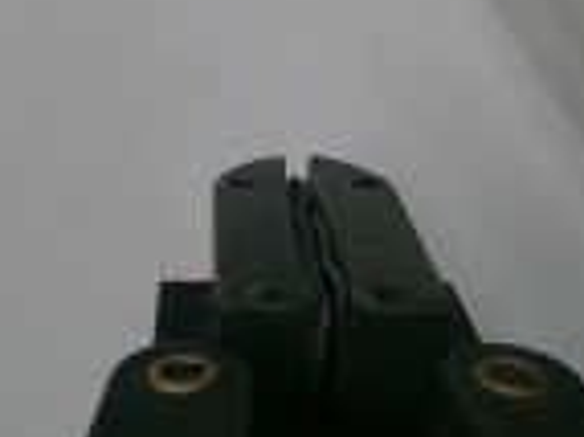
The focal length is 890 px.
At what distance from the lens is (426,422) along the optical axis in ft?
0.24

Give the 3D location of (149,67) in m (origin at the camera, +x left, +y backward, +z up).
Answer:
(0.035, -0.209, 0.036)

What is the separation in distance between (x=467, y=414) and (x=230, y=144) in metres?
0.14

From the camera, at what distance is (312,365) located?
0.08 meters

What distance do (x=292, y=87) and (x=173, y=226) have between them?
4.1 cm

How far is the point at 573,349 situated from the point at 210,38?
10.4 centimetres

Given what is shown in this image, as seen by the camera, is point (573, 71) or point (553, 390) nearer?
point (553, 390)

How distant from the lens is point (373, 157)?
192mm

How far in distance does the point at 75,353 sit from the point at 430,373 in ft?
0.43

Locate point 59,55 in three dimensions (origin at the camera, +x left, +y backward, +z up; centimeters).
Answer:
(5.8, -21.5, 4.1)

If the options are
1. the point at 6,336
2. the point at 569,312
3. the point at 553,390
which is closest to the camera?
the point at 553,390

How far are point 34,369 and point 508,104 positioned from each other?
117 mm

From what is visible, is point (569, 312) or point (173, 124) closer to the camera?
point (569, 312)

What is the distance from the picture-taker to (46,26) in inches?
8.57

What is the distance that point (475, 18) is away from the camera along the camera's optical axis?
19.6 centimetres

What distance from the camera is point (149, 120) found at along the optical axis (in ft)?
0.67

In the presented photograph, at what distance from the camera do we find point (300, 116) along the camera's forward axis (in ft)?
0.65

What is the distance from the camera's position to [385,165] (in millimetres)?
191

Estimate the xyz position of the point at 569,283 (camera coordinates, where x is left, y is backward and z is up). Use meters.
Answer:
(-0.053, -0.178, -0.012)

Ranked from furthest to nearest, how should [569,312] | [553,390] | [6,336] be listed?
[6,336], [569,312], [553,390]

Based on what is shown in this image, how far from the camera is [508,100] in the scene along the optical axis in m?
0.19

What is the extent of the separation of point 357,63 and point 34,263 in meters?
0.09

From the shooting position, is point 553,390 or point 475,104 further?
point 475,104
